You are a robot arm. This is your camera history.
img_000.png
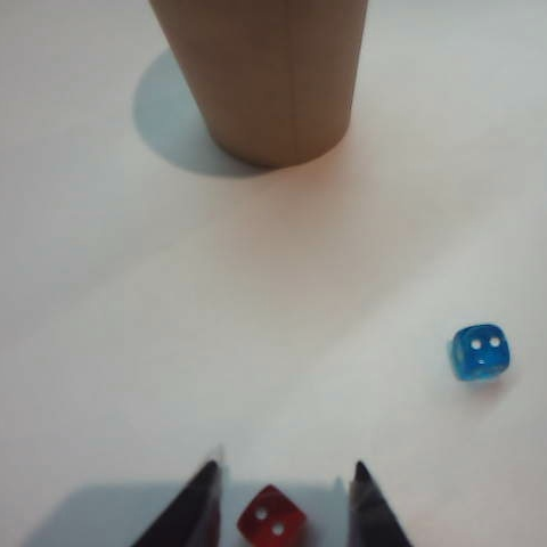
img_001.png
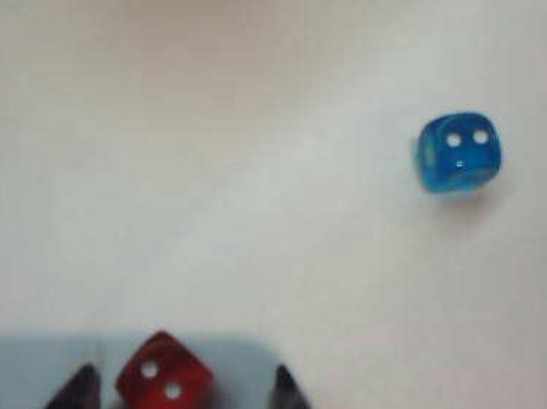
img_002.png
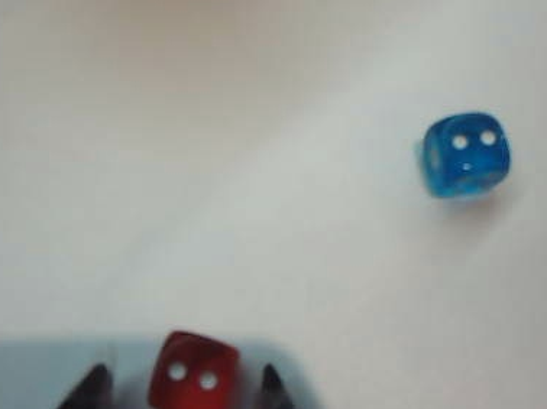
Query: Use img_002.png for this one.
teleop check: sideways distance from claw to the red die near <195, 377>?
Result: 2 millimetres right.
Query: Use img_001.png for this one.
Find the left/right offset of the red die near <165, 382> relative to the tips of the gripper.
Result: 3 millimetres left.
